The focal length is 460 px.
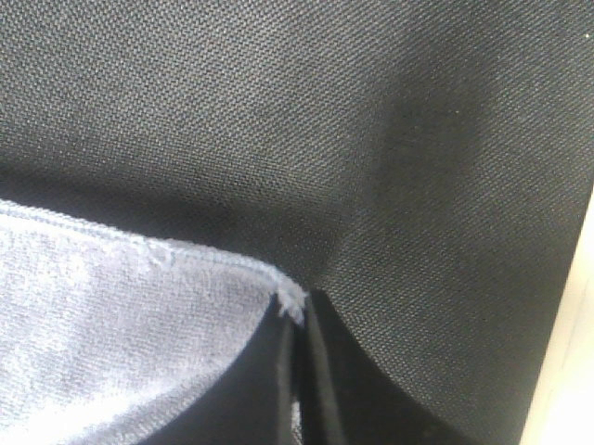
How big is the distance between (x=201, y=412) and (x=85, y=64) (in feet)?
0.407

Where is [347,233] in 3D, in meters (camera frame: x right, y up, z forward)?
(0.018, -0.009, 0.164)

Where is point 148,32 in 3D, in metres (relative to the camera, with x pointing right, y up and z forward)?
(-0.048, 0.056, 0.151)

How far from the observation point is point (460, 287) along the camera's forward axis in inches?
6.71

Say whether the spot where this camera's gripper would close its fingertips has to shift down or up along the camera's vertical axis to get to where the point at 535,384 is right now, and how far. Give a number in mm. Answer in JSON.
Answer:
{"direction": "down", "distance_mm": 36}

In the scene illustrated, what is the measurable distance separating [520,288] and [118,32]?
0.166m

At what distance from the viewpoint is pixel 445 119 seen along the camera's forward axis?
16.4cm

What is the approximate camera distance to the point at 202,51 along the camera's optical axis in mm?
153

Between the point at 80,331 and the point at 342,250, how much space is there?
0.291 feet

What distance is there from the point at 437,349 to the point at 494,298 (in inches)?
1.11

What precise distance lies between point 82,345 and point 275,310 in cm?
7.7

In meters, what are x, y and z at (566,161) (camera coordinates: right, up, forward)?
(0.098, 0.016, 0.170)

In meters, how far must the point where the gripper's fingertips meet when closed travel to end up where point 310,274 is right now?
0.045

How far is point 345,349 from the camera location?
0.088 metres

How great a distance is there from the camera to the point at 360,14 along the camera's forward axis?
0.156m

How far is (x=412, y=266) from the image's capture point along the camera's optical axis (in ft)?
0.550

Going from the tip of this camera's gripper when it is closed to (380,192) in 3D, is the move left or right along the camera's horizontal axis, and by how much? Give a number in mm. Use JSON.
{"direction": "right", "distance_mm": 29}

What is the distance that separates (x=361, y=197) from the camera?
0.163 m

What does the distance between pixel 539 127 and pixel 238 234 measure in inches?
4.47

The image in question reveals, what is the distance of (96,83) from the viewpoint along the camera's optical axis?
5.95 inches

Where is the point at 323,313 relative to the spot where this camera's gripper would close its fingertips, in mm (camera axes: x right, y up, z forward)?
(6, 8, -18)

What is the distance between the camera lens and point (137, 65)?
0.497ft
